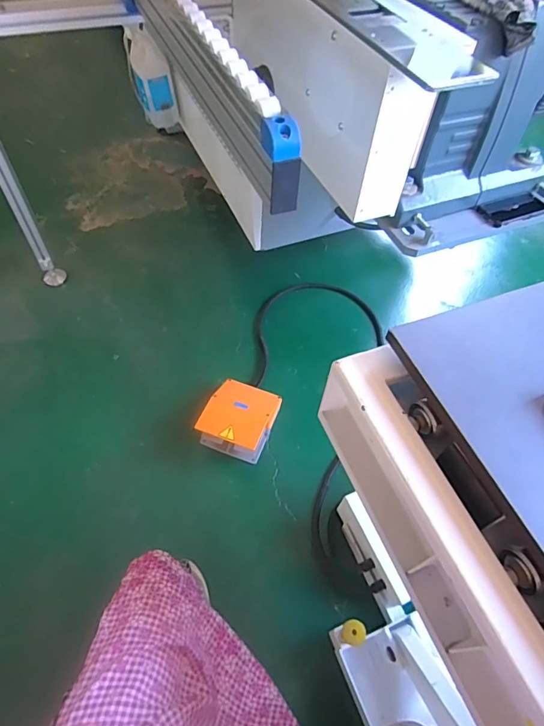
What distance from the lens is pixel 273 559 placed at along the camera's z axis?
1154 millimetres

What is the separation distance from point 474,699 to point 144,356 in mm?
1245

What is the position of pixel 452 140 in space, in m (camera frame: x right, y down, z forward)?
(0.386, -0.476, 0.963)

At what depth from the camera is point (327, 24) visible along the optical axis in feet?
2.711

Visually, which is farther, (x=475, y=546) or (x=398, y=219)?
(x=398, y=219)

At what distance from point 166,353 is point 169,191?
86.6 centimetres

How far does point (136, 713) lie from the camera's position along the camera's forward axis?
1.627ft

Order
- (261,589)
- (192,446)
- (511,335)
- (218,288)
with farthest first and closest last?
1. (218,288)
2. (192,446)
3. (261,589)
4. (511,335)

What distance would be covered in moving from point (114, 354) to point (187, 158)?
1157 mm

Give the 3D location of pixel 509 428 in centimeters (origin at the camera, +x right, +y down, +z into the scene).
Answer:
(23.0, 6.3, 43.7)

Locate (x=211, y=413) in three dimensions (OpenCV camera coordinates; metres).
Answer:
(-0.164, 0.138, 1.224)

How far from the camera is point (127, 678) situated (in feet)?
1.718

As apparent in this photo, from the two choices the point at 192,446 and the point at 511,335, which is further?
the point at 192,446

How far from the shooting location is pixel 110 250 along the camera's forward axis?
5.674ft

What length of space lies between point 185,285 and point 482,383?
51.40 inches

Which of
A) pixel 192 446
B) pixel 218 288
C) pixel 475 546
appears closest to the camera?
pixel 475 546

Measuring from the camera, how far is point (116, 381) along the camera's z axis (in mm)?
1416

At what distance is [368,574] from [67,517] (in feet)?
2.580

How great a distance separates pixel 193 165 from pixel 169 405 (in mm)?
1254

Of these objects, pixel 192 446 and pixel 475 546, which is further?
pixel 192 446

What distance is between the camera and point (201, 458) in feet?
4.226

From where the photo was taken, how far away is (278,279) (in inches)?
65.67

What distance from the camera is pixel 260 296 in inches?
63.57
